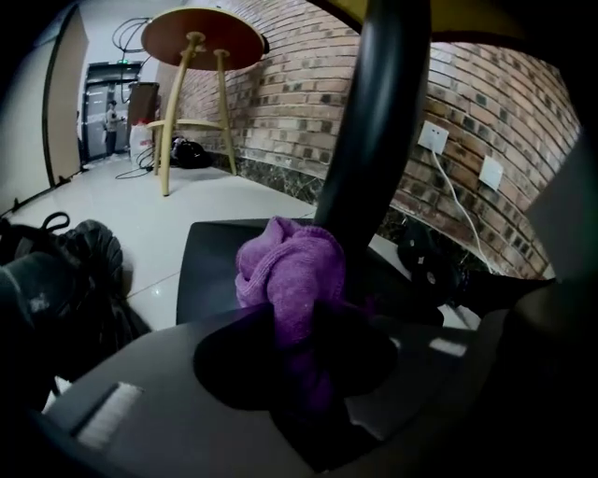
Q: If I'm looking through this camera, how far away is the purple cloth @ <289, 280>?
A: 9.1 centimeters.
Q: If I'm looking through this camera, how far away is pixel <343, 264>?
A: 11.0 centimeters.
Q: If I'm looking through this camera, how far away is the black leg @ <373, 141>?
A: 9.3 centimeters.
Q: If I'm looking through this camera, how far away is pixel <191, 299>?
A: 13.4 centimeters.
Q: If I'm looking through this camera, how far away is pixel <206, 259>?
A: 18.3 centimeters.
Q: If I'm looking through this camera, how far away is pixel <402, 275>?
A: 26.7 centimeters.
